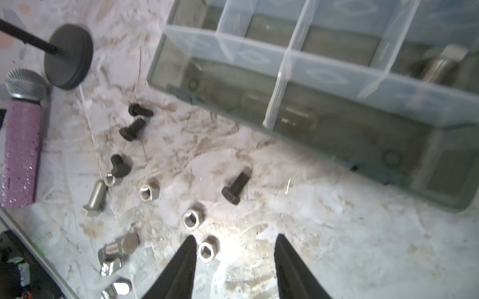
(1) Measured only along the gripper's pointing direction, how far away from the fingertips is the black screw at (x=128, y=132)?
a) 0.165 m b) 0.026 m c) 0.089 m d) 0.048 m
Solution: a
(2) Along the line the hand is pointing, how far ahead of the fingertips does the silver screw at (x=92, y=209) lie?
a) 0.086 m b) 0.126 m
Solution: b
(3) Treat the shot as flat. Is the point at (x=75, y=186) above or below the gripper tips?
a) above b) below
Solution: a
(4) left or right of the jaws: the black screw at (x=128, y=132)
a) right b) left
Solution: b
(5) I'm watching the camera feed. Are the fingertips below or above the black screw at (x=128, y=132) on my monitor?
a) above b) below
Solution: b
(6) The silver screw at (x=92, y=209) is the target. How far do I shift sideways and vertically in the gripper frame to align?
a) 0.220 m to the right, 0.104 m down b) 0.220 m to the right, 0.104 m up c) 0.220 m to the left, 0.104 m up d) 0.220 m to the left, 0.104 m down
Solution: d
